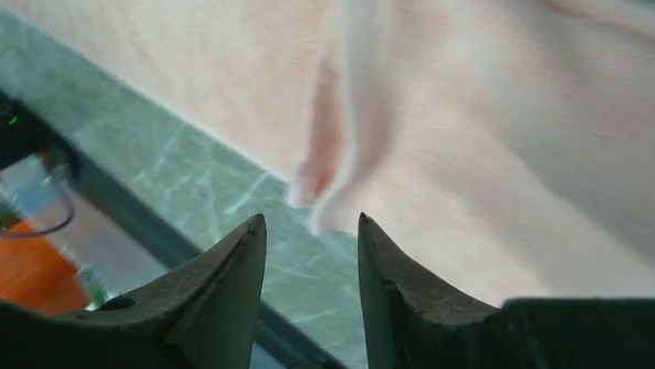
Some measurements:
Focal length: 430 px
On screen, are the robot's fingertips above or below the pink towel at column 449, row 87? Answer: below
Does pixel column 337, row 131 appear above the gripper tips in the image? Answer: yes
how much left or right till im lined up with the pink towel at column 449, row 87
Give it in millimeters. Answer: right: 59 mm
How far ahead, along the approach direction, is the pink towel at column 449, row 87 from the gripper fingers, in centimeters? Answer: approx. 6.8 cm
